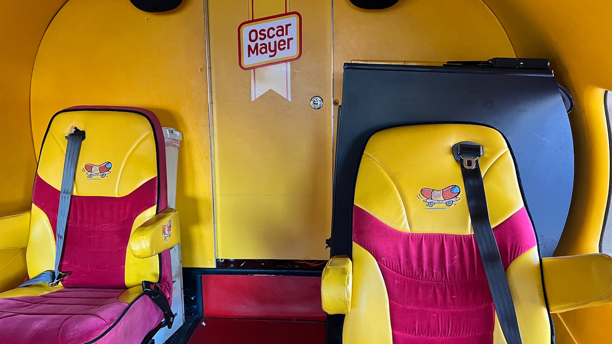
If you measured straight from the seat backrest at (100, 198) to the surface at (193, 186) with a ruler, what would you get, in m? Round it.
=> 0.4
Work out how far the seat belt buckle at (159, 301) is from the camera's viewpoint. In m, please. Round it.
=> 1.5
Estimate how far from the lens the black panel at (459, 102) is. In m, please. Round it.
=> 1.4
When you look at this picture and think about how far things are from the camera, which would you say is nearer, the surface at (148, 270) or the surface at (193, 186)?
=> surface at (148, 270)
